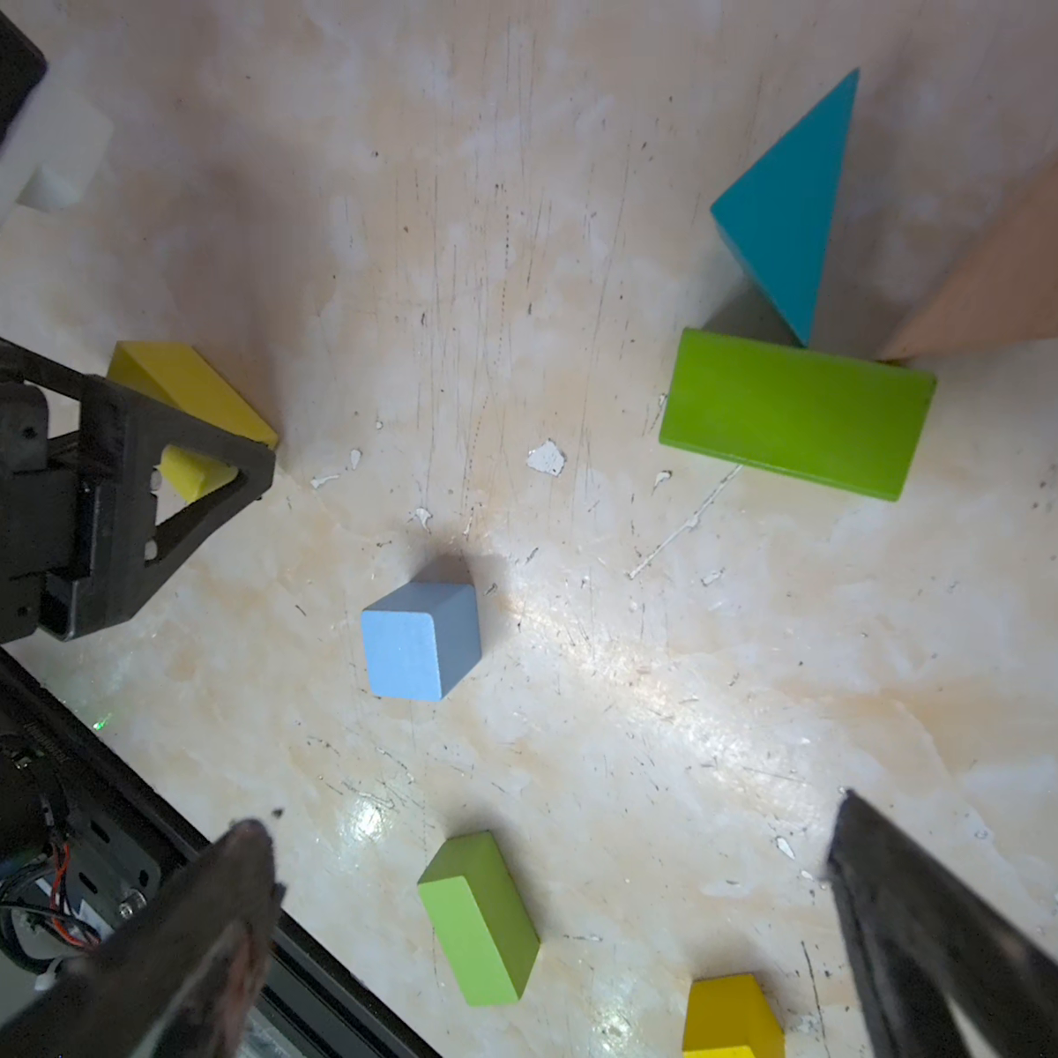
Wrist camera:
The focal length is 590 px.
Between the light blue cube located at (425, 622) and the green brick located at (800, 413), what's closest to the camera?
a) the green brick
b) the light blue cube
a
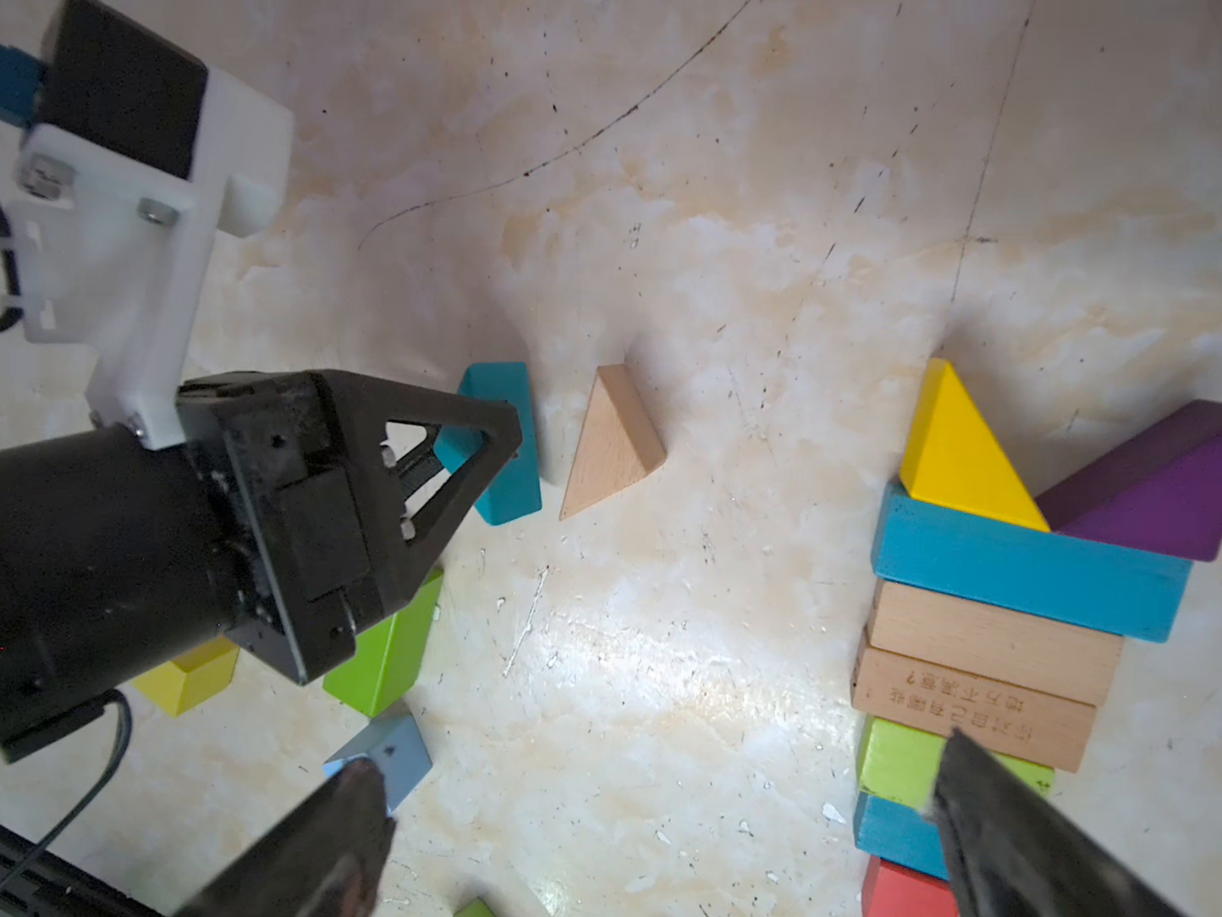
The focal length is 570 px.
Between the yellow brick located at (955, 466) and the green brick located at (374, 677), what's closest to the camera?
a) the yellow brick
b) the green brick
a
